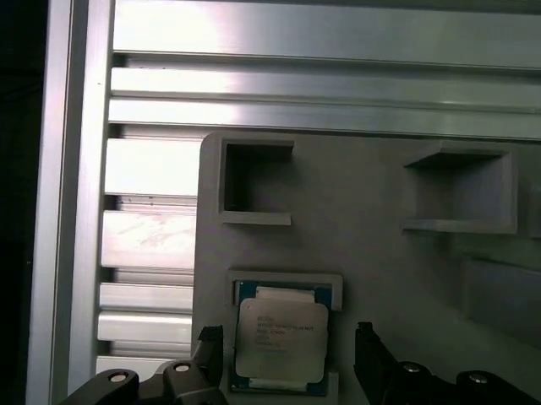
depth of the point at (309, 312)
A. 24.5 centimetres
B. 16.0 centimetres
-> B. 16.0 centimetres
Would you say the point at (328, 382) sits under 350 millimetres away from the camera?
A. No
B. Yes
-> B. Yes
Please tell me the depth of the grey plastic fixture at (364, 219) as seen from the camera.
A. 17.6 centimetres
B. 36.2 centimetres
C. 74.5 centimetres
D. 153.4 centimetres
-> A. 17.6 centimetres
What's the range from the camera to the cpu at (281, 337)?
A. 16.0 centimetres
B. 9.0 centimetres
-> A. 16.0 centimetres
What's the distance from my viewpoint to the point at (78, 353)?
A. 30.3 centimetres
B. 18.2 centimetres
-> B. 18.2 centimetres
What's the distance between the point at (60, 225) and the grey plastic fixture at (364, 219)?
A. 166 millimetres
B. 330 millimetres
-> A. 166 millimetres
